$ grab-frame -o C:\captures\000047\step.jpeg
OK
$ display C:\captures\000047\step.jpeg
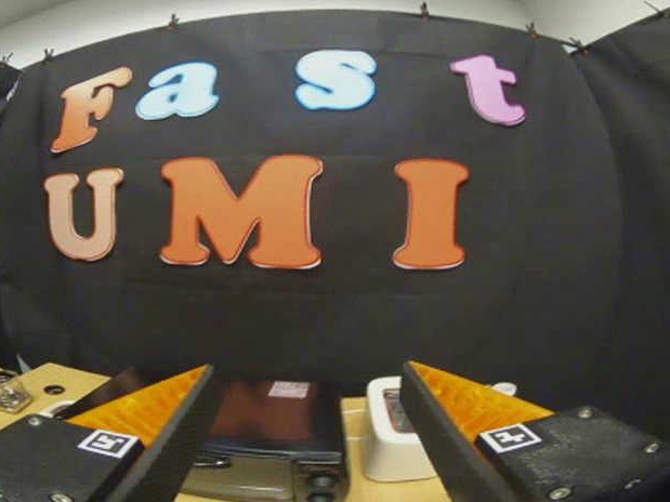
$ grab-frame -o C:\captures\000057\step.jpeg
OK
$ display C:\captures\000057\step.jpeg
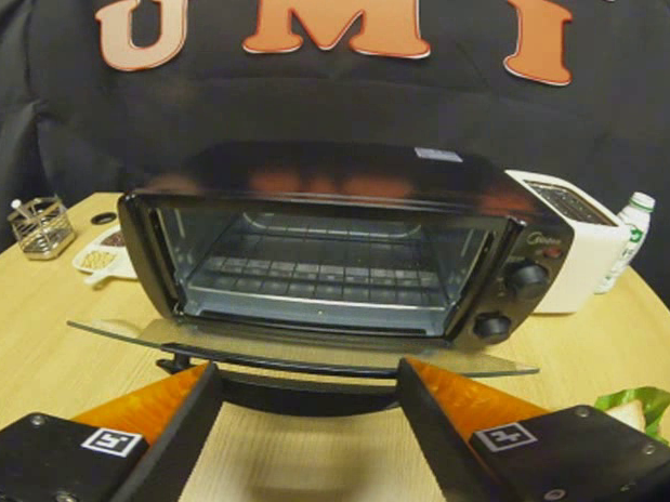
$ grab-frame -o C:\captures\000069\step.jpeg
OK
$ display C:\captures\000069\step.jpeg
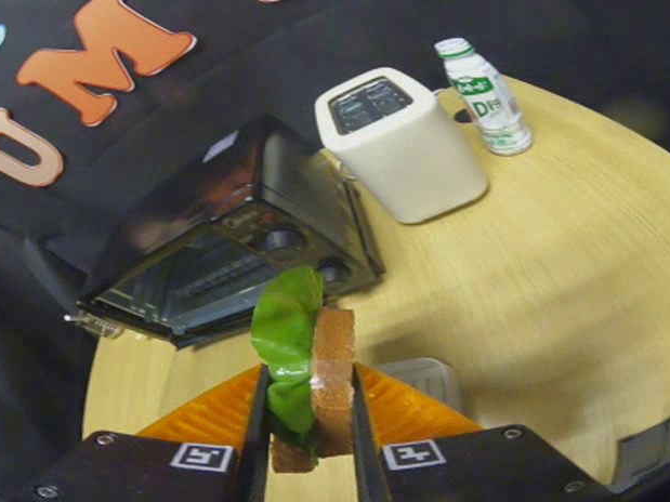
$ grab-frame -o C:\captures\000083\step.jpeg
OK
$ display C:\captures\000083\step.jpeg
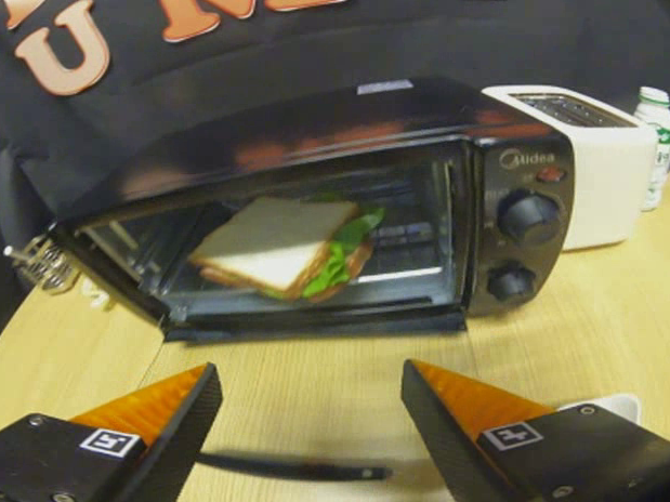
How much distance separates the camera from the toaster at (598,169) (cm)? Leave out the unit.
22.0
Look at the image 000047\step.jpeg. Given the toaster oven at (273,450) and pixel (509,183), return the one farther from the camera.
pixel (509,183)
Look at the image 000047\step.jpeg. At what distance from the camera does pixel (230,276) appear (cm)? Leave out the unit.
77.8
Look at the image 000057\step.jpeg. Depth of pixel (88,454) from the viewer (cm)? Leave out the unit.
6.0
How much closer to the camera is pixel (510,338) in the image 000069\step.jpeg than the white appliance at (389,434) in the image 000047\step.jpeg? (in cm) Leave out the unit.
14.3
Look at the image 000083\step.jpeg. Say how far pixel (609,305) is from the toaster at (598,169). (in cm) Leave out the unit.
13.4
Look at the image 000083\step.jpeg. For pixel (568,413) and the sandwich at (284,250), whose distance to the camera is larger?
sandwich at (284,250)
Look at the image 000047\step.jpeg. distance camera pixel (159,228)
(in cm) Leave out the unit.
77.6
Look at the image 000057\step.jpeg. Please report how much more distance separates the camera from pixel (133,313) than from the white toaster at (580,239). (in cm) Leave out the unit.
10.4
